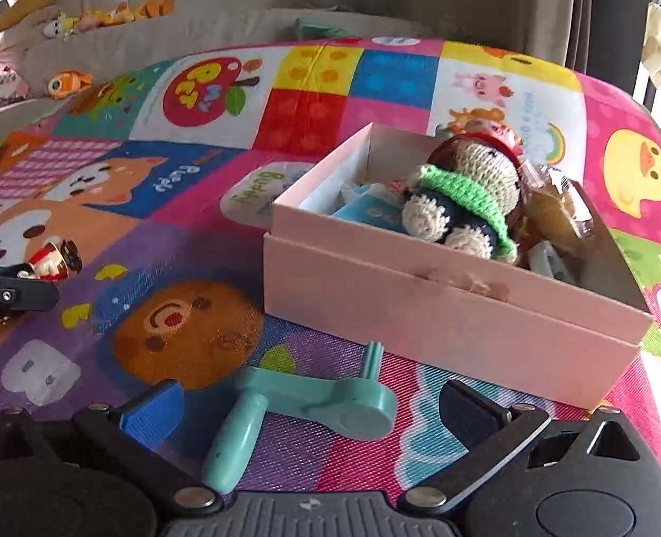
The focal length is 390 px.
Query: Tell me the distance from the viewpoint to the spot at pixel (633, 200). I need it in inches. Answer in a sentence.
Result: The camera sees the spot at pixel (633, 200) at a depth of 15.0 in.
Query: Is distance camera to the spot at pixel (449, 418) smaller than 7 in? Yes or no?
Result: Yes.
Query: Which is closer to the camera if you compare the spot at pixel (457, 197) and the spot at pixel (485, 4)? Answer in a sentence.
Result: In this photo, of the spot at pixel (457, 197) and the spot at pixel (485, 4), the one closer to the camera is the spot at pixel (457, 197).
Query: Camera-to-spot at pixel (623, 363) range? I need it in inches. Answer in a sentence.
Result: In camera coordinates, the spot at pixel (623, 363) has a depth of 6.1 in.
